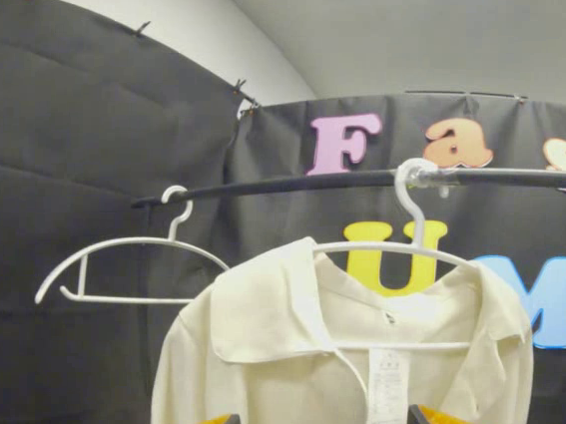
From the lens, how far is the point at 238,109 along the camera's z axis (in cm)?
149.5

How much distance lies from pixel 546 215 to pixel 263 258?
977mm

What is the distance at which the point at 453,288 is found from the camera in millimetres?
300

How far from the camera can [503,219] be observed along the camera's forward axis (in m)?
0.82

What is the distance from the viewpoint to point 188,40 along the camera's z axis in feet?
5.18

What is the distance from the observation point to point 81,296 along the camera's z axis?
341mm

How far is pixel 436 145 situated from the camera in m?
1.05

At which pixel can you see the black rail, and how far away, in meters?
(532, 181), 0.236 meters

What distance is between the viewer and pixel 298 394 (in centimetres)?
20.6

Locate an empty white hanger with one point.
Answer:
(123, 257)

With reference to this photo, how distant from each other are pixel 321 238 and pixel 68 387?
3.258ft

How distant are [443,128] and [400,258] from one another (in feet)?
1.96

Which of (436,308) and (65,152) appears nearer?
(436,308)

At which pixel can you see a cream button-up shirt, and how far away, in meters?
(302,412), 0.202 meters

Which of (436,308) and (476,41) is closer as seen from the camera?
(436,308)

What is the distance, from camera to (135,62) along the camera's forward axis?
103.4cm

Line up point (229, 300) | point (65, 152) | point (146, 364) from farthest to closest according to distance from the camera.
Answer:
point (65, 152) > point (146, 364) > point (229, 300)

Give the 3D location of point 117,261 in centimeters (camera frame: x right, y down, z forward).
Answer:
(-51.9, 15.4, 88.7)

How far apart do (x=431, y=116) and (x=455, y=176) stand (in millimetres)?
1006

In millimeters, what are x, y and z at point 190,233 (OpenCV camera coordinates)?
(-343, 83, 1138)
